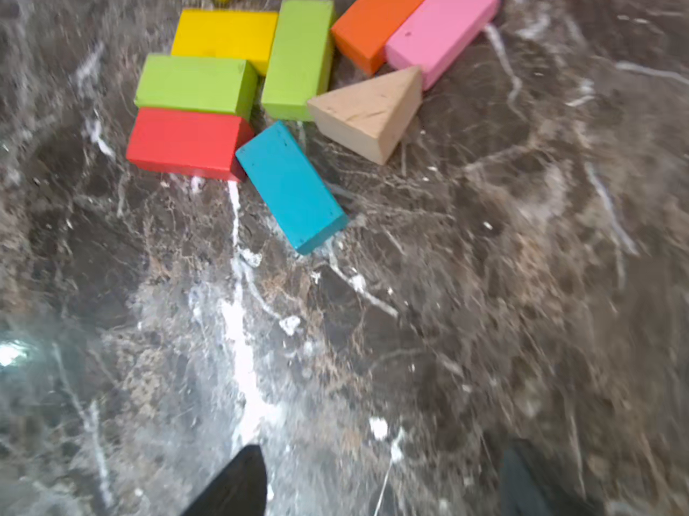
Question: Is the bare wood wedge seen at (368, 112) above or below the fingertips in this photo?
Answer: above

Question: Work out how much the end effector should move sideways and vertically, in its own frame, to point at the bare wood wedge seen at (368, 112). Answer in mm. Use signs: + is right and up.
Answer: -10, 68

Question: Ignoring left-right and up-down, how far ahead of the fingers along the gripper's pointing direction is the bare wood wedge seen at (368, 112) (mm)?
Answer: 114

